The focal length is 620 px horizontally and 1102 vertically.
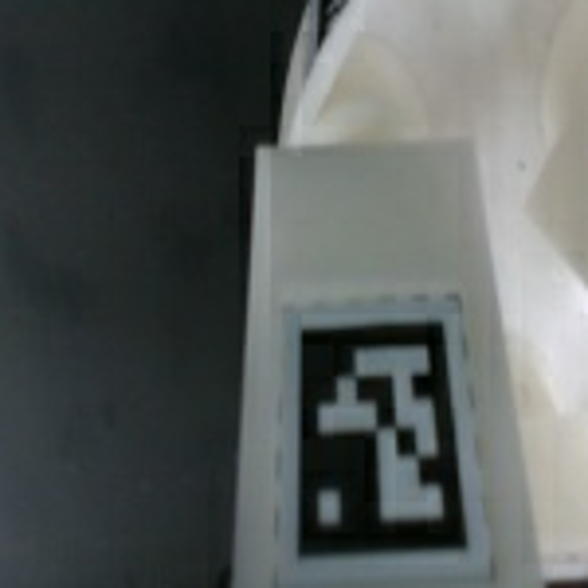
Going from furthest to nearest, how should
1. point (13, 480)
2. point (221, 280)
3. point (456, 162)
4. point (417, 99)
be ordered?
point (13, 480)
point (221, 280)
point (417, 99)
point (456, 162)

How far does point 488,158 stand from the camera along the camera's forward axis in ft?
0.449

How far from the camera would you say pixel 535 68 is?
127mm

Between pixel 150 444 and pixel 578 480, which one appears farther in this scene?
pixel 150 444

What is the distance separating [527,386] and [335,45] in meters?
0.069

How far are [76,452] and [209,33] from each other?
83 mm

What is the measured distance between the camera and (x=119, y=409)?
178 millimetres

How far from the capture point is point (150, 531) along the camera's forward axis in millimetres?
192

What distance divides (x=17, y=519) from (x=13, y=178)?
6.6cm

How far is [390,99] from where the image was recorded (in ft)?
0.431

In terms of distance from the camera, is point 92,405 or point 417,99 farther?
point 92,405

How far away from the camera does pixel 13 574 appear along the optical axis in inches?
7.84

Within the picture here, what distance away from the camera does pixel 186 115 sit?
0.491 ft

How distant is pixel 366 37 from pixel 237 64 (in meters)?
0.033

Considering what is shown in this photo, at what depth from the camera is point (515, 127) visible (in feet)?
0.437

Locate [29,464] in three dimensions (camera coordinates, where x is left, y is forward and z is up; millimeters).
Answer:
(76, 185, -28)

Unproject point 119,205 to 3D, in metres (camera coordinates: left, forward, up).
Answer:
(0.043, 0.158, 0.012)

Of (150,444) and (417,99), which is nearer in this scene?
(417,99)

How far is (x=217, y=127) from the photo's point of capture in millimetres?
150

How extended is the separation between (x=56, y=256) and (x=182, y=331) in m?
0.033

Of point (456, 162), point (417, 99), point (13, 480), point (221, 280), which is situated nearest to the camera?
point (456, 162)

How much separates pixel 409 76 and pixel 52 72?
0.082m

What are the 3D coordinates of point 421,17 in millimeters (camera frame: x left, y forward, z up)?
(-26, 126, 32)
